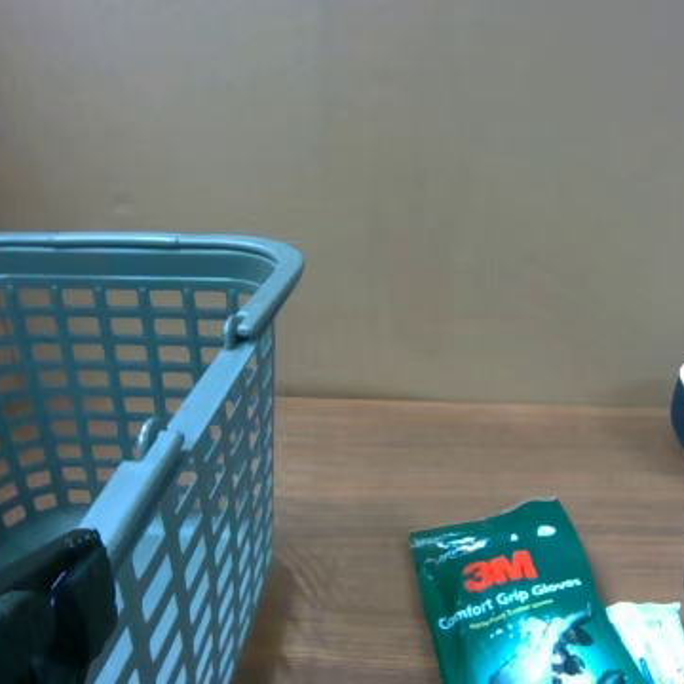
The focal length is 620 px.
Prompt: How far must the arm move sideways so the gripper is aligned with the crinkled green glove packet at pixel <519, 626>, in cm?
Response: right 7.8

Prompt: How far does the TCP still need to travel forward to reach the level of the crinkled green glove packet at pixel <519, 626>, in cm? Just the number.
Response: 23.5

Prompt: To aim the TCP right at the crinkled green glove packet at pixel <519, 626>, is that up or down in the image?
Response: down

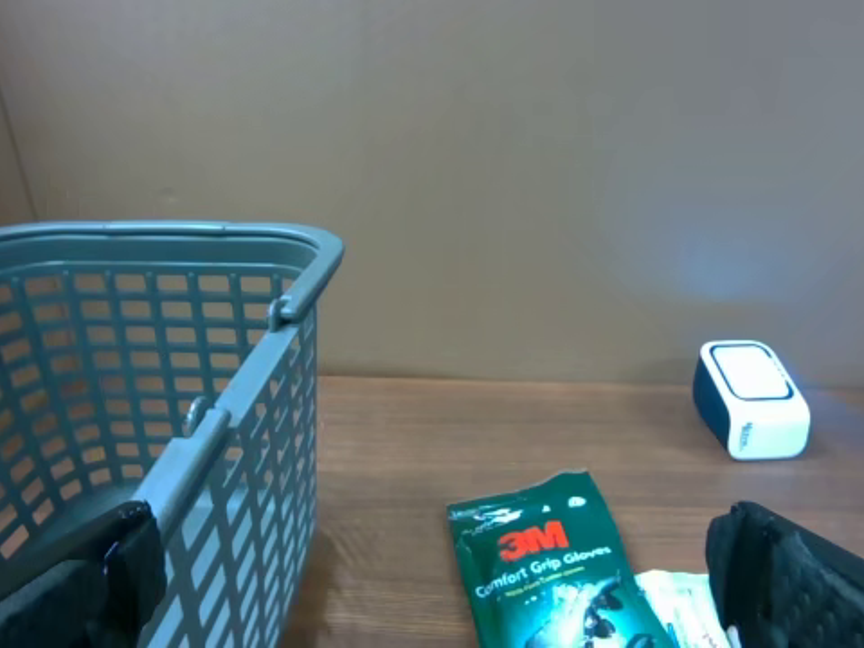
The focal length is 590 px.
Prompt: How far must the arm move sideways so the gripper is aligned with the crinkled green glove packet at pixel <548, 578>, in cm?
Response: right 8.0

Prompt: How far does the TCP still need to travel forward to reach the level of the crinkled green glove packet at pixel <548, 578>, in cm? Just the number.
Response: 24.8

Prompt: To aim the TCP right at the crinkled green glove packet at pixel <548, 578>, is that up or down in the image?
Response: down

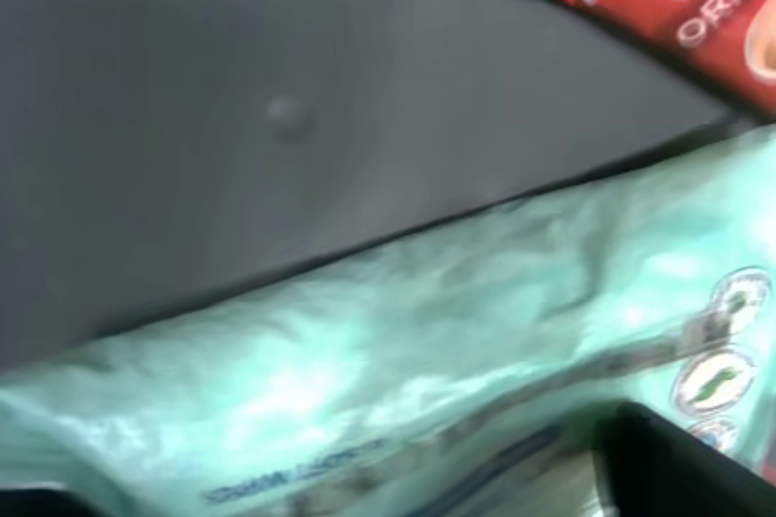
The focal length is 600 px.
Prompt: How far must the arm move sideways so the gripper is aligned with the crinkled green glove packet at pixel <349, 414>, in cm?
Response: left 0.4

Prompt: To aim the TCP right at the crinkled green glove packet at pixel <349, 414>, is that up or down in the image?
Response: up

